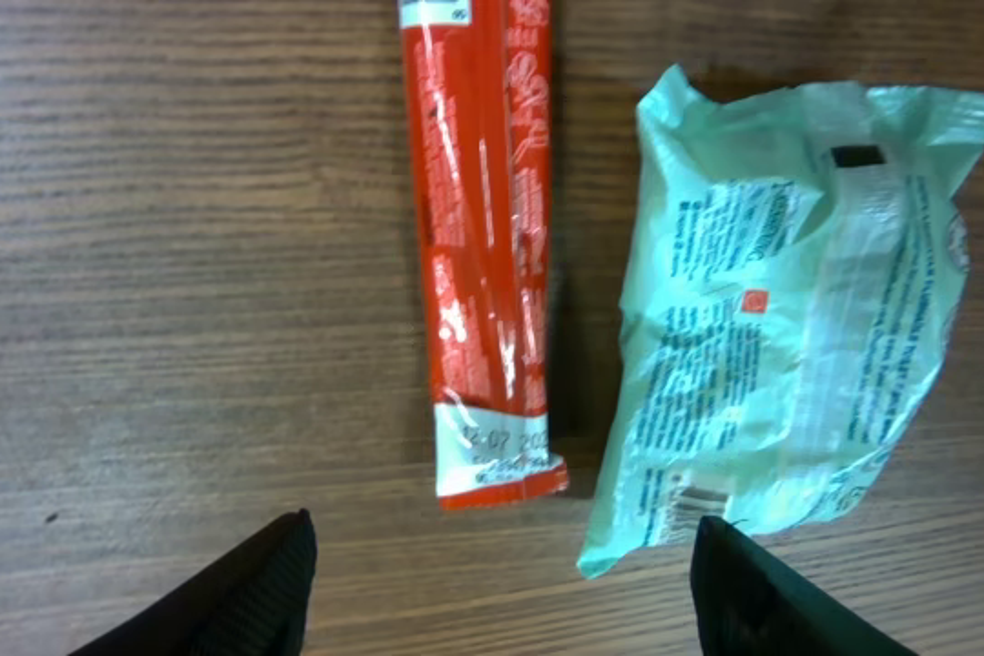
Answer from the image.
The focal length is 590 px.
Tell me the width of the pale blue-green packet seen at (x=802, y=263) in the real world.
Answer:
6.8cm
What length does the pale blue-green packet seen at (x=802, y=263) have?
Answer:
10.5cm
